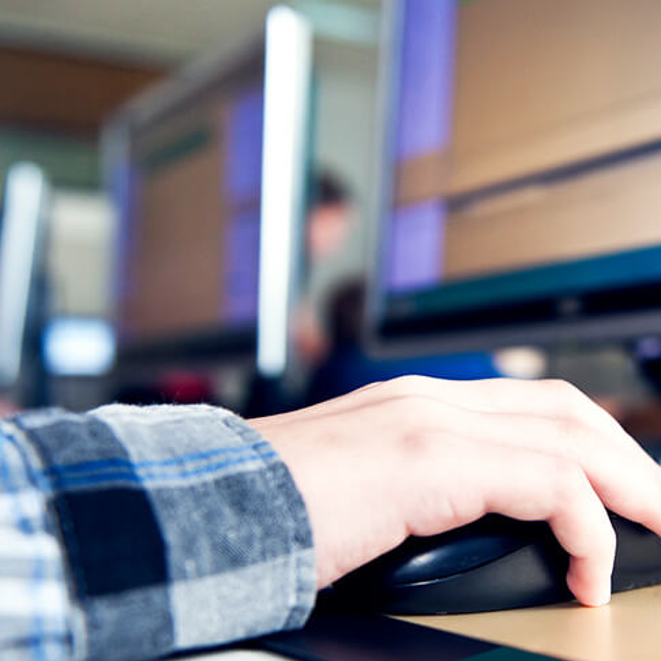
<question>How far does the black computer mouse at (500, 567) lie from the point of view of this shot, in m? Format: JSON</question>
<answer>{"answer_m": 0.384}</answer>
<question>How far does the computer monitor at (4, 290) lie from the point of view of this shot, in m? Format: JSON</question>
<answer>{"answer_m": 1.555}</answer>
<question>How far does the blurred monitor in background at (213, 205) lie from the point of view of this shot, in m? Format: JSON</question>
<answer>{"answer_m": 1.047}</answer>
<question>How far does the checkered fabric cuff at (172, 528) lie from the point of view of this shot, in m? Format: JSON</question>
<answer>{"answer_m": 0.345}</answer>
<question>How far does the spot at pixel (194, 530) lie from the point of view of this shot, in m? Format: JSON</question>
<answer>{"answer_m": 0.346}</answer>
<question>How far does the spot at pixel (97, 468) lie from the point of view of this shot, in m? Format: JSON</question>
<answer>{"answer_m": 0.346}</answer>
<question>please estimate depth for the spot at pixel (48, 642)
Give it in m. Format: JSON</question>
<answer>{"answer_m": 0.326}</answer>
